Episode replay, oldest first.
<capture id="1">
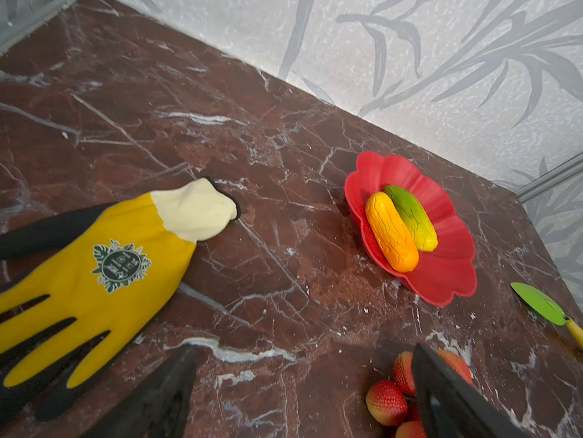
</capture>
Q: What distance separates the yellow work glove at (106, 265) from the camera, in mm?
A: approximately 216 mm
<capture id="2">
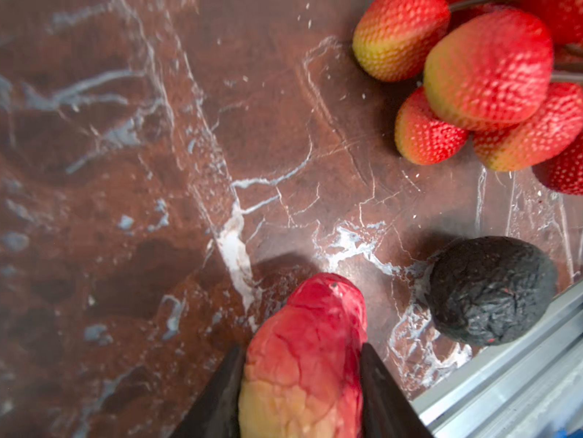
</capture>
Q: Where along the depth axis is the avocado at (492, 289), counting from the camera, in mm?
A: approximately 115 mm
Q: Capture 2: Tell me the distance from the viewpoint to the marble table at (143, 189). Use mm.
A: approximately 96 mm
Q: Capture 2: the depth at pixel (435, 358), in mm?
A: approximately 160 mm
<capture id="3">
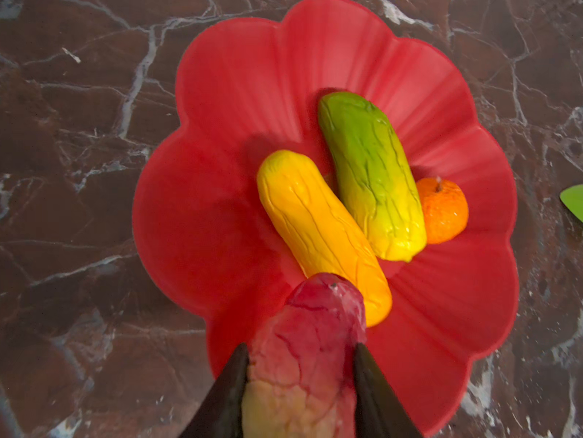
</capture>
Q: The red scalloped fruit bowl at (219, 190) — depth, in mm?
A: approximately 149 mm
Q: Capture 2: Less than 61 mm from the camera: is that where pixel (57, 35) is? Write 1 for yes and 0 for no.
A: 0
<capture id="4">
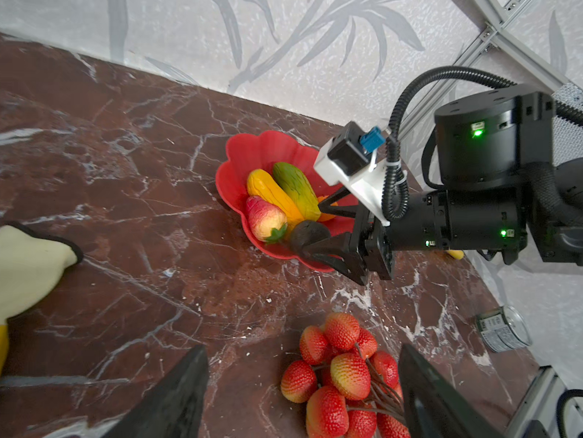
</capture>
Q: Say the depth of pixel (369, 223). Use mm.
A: approximately 243 mm
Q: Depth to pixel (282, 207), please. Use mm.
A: approximately 371 mm
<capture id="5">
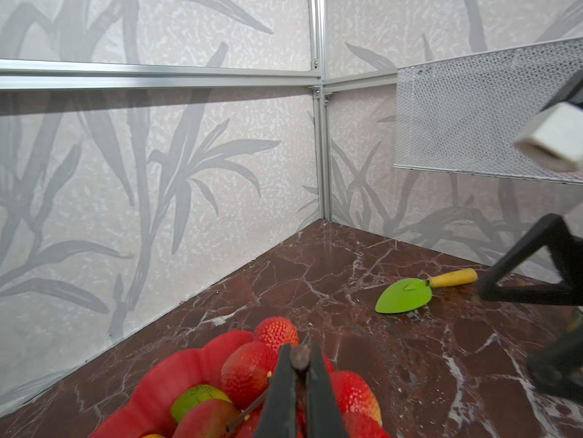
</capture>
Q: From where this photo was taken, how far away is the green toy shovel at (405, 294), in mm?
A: approximately 427 mm
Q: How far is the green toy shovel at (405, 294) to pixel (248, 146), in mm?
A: approximately 446 mm
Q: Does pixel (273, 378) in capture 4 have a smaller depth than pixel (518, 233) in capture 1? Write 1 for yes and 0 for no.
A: 1
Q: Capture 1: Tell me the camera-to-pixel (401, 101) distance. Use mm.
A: approximately 565 mm
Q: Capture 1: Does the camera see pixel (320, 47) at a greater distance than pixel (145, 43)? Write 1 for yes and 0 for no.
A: 1
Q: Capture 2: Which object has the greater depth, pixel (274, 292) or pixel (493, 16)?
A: pixel (274, 292)
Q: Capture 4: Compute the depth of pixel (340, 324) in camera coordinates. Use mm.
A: approximately 259 mm
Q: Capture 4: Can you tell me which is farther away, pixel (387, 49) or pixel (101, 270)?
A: pixel (387, 49)
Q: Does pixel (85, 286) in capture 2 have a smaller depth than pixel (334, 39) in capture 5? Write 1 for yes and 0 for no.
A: 1
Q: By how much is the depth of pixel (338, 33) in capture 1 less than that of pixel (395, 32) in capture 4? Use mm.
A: 108 mm
